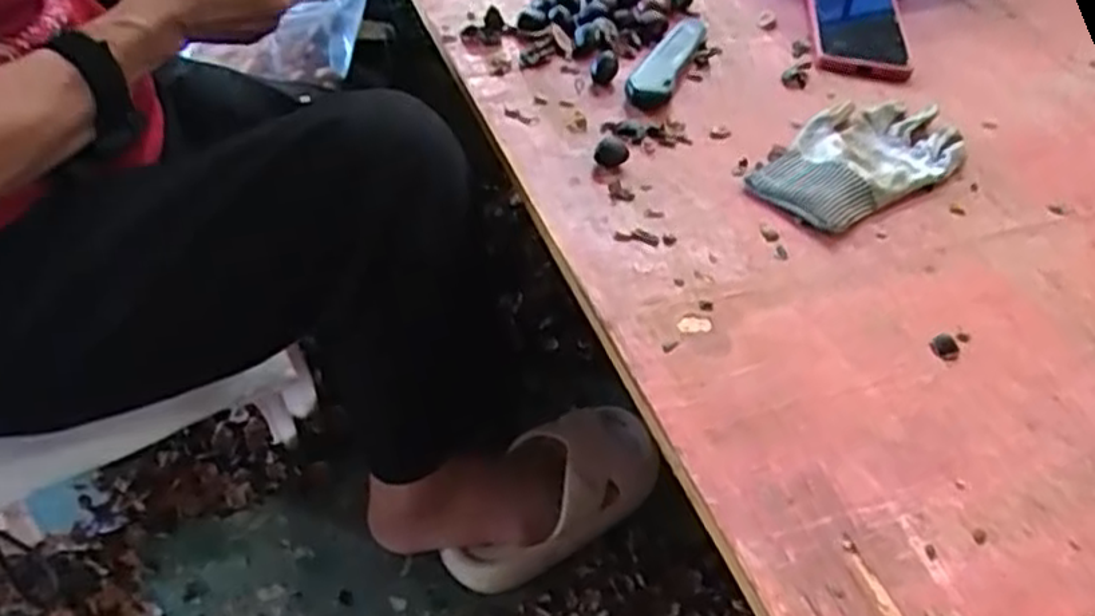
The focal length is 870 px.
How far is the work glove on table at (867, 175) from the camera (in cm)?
60.2
